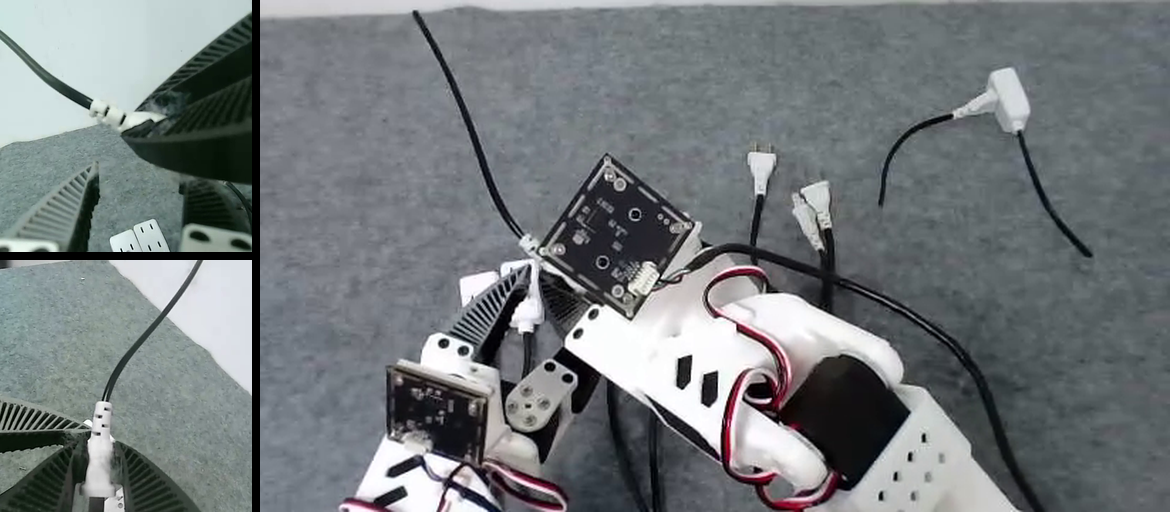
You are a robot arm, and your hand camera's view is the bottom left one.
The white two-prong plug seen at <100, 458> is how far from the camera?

5.0in

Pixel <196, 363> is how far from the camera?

19.8in

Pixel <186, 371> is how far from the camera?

19.1in

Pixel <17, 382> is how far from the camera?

15.5in

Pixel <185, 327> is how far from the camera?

21.7in

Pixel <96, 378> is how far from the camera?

17.0in

